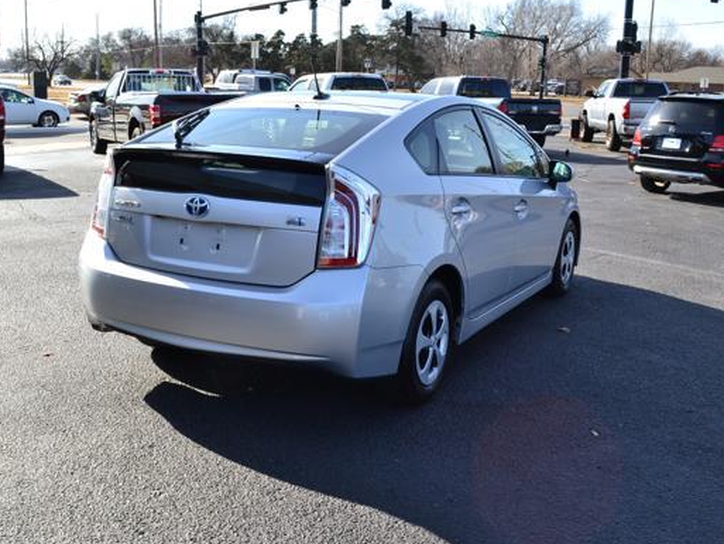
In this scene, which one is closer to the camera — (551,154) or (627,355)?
(627,355)

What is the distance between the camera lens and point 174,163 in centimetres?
429

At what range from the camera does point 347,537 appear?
331 cm

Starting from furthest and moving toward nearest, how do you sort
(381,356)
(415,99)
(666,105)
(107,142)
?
(107,142), (666,105), (415,99), (381,356)

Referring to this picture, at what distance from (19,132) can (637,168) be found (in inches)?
833

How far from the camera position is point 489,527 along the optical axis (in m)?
3.41

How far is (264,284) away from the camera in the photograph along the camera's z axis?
4.01 meters

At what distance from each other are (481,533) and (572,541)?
353 mm

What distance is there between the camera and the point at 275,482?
3.73 metres

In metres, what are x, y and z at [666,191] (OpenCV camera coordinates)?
(5.57, -1.47, 15.37)

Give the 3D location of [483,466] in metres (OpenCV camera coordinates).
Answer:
(0.57, 0.91, 3.95)

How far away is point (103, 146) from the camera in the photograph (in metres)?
19.5

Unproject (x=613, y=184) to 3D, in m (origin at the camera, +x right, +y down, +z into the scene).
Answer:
(4.89, -1.71, 16.38)

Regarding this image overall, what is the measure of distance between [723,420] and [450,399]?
4.88 ft

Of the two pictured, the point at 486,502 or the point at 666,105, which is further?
the point at 666,105

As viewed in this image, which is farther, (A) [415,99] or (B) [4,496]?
(A) [415,99]

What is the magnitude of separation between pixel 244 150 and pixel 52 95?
5938cm

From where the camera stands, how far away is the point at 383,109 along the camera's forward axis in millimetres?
4807

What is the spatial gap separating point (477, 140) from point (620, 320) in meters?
2.10

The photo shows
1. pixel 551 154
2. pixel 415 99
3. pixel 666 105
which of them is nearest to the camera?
pixel 415 99

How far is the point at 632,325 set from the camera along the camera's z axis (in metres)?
6.44

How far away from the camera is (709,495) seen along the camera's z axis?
148 inches

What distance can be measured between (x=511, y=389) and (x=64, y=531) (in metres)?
2.68
